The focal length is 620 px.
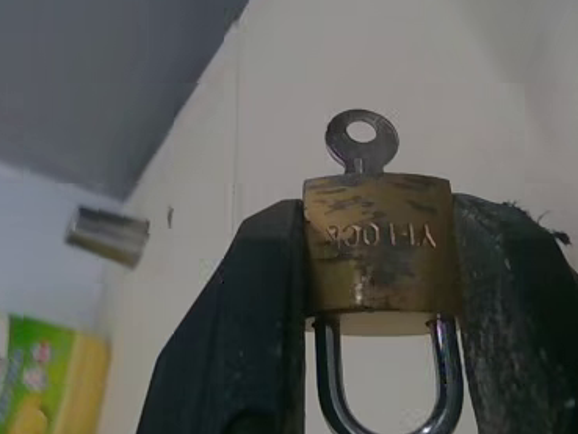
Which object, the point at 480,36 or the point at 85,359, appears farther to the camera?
the point at 85,359

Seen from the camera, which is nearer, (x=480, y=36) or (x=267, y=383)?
(x=267, y=383)

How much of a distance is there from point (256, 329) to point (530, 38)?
0.189m

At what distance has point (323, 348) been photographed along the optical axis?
9.1cm

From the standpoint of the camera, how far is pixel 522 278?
6.9 centimetres

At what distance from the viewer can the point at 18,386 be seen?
1.852 ft

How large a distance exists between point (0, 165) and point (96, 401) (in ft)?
1.456

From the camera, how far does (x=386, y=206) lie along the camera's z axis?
0.092 m

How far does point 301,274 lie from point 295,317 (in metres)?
0.012

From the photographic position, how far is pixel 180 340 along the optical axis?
7.0cm

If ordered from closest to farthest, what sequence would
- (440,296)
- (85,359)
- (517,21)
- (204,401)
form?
(204,401)
(440,296)
(517,21)
(85,359)

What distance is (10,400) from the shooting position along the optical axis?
0.558 m

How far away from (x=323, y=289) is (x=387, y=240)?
0.037 ft

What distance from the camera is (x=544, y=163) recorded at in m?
0.192

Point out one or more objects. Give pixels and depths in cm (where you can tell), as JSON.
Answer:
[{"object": "little brass padlock", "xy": [375, 257], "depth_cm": 8.8}, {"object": "key", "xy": [359, 140]}]

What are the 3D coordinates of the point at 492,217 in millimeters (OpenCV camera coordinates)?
(27, 0, 82)

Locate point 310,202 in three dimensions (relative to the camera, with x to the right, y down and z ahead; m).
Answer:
(0.003, -0.002, 0.095)

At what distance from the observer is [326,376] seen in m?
0.090
